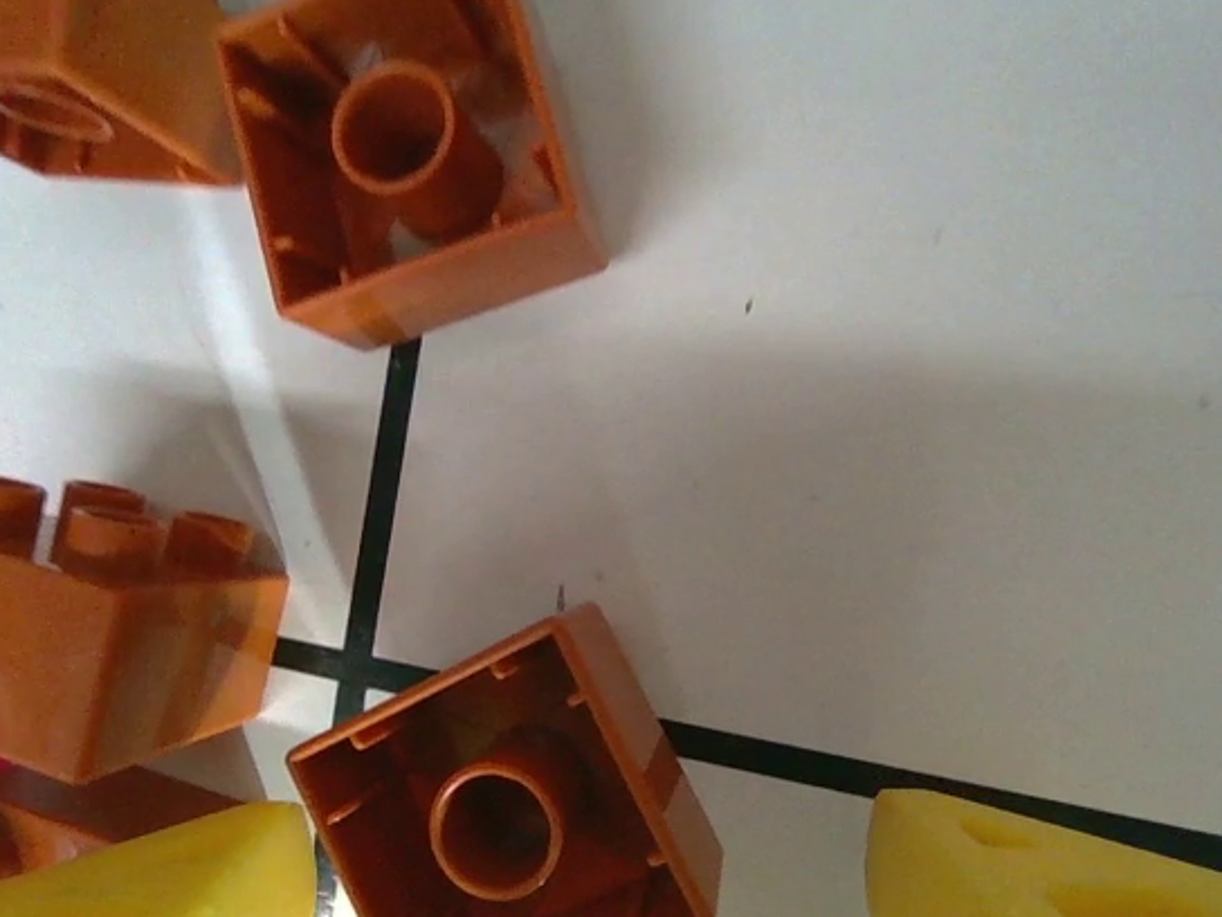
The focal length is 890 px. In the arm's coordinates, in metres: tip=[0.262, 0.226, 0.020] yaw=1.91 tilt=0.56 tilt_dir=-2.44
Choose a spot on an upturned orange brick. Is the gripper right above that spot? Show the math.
Upturned orange brick: at (506, 823)
Going straight down, the gripper lands at: (585, 845)
Error right in the image ≈ -0.009 m
Error up in the image ≈ 0.000 m
Image right, in the arm's axes = (cos(yaw), sin(yaw)) = (cos(1.91), sin(1.91)) = (-0.333, 0.943)
Image up, in the arm's axes = (-sin(yaw), cos(yaw)) = (-0.943, -0.333)
Move = error right * image right + error up * image up = -0.009 * (-0.333, 0.943) + 0.000 * (-0.943, -0.333) = (0.003, -0.008) m
Goal = tip + move = (0.262, 0.226) + (0.003, -0.008) = (0.265, 0.218) m
Distance to move = sqrt(0.003^2 + (-0.008)^2) = 0.009 m
Lined up (within 0.02 m)? 0.009 < 0.02, so yes
